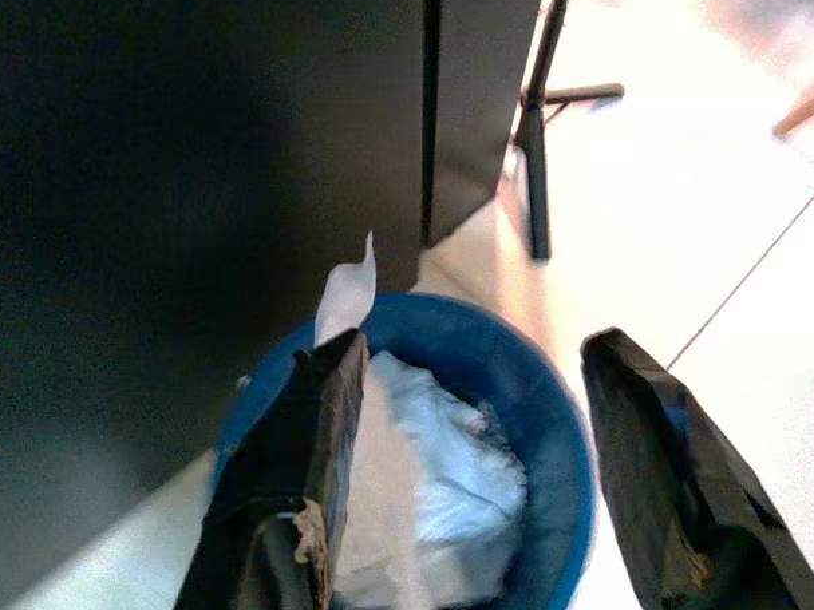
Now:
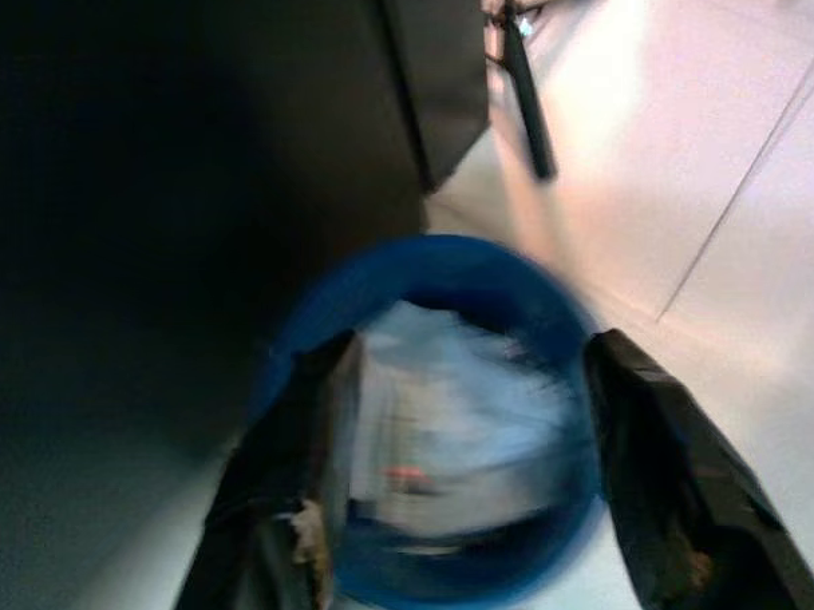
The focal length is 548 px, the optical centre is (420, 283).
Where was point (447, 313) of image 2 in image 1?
[425, 373]
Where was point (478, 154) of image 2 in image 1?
[479, 221]
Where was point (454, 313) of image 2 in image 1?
[431, 375]
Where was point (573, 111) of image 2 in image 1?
[575, 200]
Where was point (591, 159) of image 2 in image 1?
[585, 248]
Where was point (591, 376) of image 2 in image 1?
on the gripper
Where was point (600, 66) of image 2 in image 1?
[606, 163]
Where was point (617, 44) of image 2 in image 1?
[625, 146]
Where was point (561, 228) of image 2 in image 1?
[547, 308]
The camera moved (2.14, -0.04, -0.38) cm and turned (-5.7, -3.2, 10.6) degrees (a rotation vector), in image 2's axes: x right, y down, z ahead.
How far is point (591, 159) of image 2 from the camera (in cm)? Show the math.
Match in image 1: (585, 248)
Lens distortion: small
Without the rotation = (585, 248) rotated by (5.7, 3.2, -10.6) degrees = (607, 158)
Disparity in x = 607 - 591 = 16 px
Pixels from centre = 607 - 420 = 187 px
Depth = (focal length * move right - pixels from centre * move ahead) / disparity = (548 * 2.14 - 187 * (-0.38)) / 16 = (1172.72 - (-71.06)) / 16 = 1243.78 / 16 = 77.7 cm
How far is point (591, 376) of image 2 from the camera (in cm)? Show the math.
Match in image 1: it moves with the camera, so can't triangulate
Depth: about 9.8 cm
